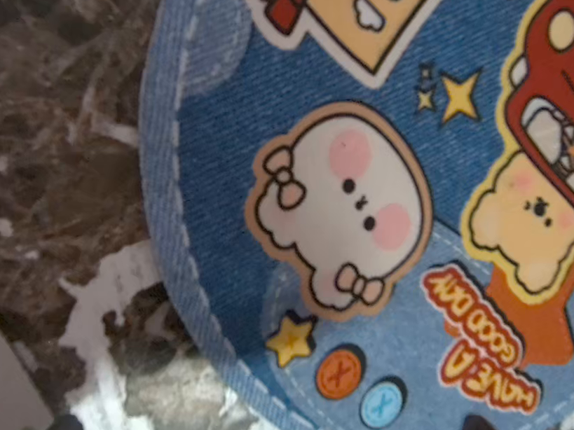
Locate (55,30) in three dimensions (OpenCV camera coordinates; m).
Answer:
(-0.047, -0.035, 0.091)

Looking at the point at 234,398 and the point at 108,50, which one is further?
the point at 234,398

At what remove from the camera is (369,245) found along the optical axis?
122 mm

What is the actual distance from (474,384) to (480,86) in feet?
0.26

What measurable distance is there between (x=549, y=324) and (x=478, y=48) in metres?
0.08

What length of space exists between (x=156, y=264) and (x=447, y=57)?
8.6cm

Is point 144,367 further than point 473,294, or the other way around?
point 473,294

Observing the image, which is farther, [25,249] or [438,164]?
[438,164]

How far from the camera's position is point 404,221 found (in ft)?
0.41

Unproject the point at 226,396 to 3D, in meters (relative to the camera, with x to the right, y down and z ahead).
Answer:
(-0.016, 0.042, 0.122)

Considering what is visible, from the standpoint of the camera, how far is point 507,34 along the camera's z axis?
0.12 meters

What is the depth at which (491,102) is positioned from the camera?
0.409 feet

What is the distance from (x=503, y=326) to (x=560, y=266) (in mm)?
25

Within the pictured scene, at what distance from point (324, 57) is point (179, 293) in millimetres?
61

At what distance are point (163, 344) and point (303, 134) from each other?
0.187 feet

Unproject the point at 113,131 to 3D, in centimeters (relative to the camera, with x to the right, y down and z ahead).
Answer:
(-3.7, -1.7, 9.9)

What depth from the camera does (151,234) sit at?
0.348ft

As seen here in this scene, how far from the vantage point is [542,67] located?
0.418 ft

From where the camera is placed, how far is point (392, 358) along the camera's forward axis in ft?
0.43

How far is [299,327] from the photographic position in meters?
0.12

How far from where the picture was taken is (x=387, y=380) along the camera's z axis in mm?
133
